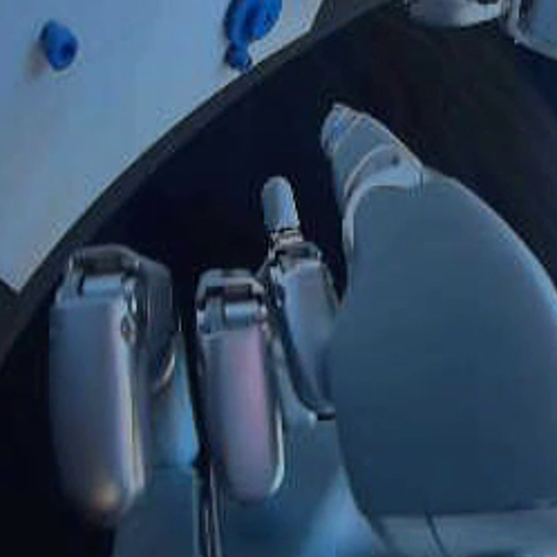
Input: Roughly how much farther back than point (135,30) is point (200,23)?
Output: Point (200,23) sits 40 millimeters further back.
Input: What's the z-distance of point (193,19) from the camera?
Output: Point (193,19) sits about 181 millimeters away.
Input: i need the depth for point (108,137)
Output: Looks like 193 millimeters.
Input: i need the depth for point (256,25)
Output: About 216 millimeters from the camera.
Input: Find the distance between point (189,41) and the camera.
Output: It's 195 millimeters away.
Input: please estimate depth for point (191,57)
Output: Maybe 209 millimeters.
